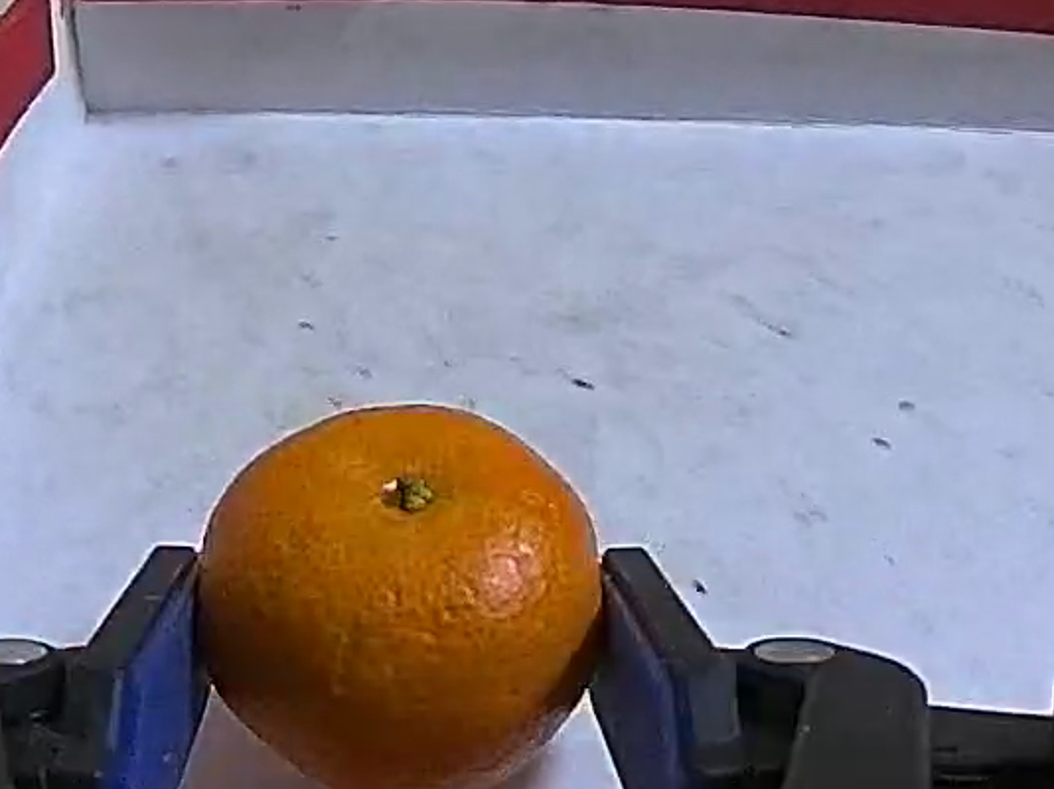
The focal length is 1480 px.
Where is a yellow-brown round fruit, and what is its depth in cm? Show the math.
Position in the image: (395, 592)
Endpoints: (198, 602), (599, 602)
Span in the image = 599 - 198 = 401 px
Actual span ~ 3.9 cm
Depth = focal length * actual span / span in the image = 1480 * 3.9 / 401 = 14.4 cm
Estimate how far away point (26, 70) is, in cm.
26.3
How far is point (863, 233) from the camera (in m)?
0.259
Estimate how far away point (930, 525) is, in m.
0.206
